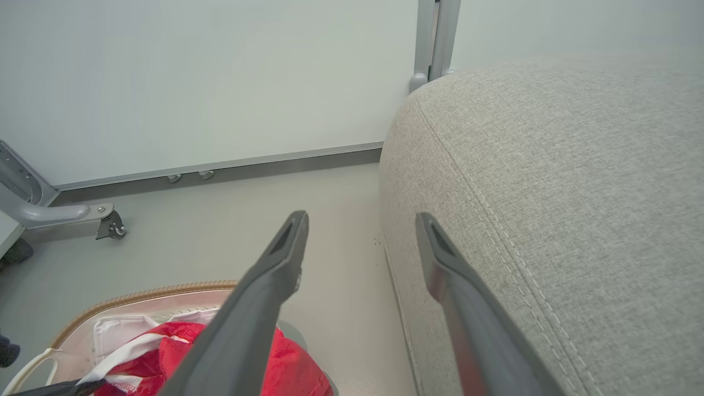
Find the depth of pixel (435, 66).
559 mm
Can you estimate how far the seat located at (577, 192) is from the caster located at (110, 223)?
842 mm
Of the seat located at (577, 192) and the caster located at (110, 223), which has the smaller depth?
the seat
How much distance separates the camera from pixel (506, 220)?
170 mm
As seen in the photo, which lies farther from the camera: pixel (370, 339) or pixel (328, 203)?
pixel (328, 203)
Compute the norm of the vector from pixel (370, 339) to pixel (506, 220).
344 mm
the depth at pixel (135, 228)?
666 mm
